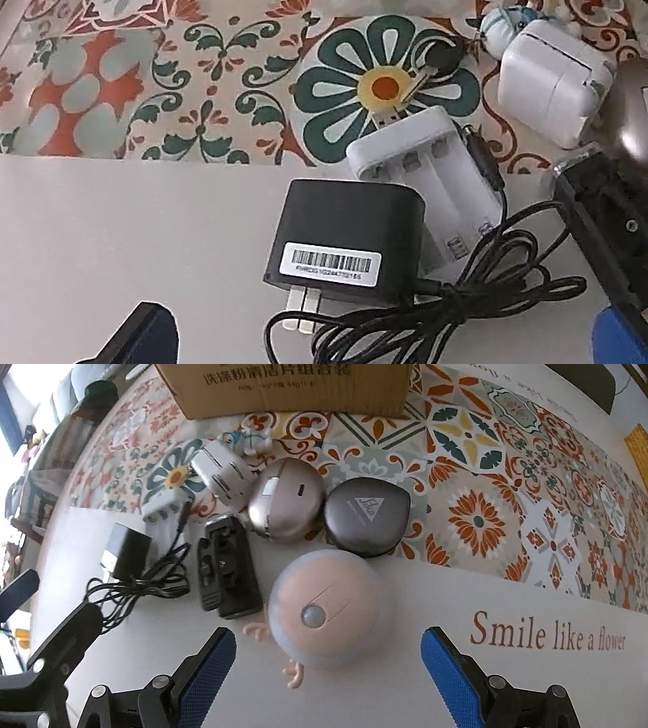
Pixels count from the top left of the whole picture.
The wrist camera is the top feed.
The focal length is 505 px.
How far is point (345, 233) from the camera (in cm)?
17.4
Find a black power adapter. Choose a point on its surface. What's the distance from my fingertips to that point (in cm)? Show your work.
Where the fingertips would meet: at (384, 294), depth ≈ 13.1 cm
Black power adapter: at (346, 243), depth ≈ 17.2 cm
Ahead = object depth − fingertip depth = 17.2 − 13.1 = 4.1 cm
Right of the fingertips ≈ -1.3 cm
Down from the fingertips ≈ -0.7 cm
Straight-line distance = √(ahead² + right² + down²) = √(4.1² + (-1.3)² + (-0.7)²) = 4.4 cm
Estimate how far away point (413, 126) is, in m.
0.213
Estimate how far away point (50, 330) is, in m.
0.196
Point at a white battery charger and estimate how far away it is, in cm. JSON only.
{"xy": [432, 173], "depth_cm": 21.1}
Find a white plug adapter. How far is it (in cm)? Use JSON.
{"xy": [551, 82], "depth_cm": 19.0}
